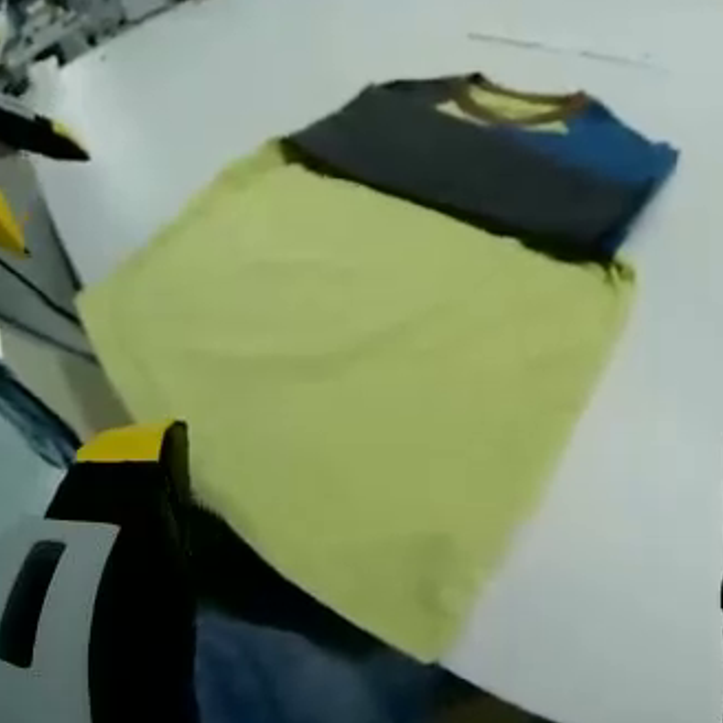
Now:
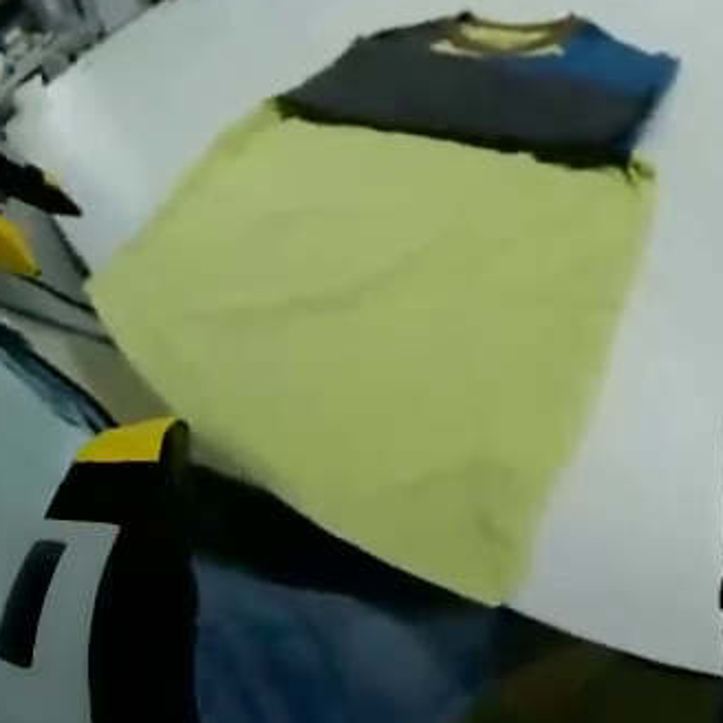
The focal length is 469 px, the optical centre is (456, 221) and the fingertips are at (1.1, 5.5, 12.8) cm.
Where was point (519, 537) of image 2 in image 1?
[458, 609]
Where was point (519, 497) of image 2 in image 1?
[462, 575]
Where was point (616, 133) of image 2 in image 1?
[604, 228]
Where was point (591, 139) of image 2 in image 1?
[579, 233]
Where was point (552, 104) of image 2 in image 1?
[546, 189]
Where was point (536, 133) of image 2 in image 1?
[527, 219]
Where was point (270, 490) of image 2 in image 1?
[234, 529]
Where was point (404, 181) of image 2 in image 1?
[393, 251]
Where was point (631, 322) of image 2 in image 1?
[588, 425]
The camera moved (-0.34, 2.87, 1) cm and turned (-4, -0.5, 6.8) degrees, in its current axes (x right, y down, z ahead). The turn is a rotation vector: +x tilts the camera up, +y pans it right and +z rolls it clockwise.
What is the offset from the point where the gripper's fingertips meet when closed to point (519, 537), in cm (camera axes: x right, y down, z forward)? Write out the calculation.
Same point in image 1: (458, 609)
Lens distortion: too large to triangulate
Estimated depth ≈ 14.4 cm
Right of the camera ≈ 2.4 cm
Down from the camera ≈ 11.7 cm
From the fingertips = (right, down, depth) − fingertips = (2.4, 11.7, 14.4) − (1.1, 5.5, 12.8) = (1.3, 6.2, 1.6) cm
Between the fingers? no
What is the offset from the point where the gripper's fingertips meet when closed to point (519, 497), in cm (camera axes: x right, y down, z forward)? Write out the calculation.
Same point in image 1: (462, 575)
Lens distortion: too large to triangulate
Estimated depth ≈ 15.6 cm
Right of the camera ≈ 2.4 cm
Down from the camera ≈ 10.6 cm
From the fingertips = (right, down, depth) − fingertips = (2.4, 10.6, 15.6) − (1.1, 5.5, 12.8) = (1.3, 5.1, 2.8) cm
Between the fingers? no
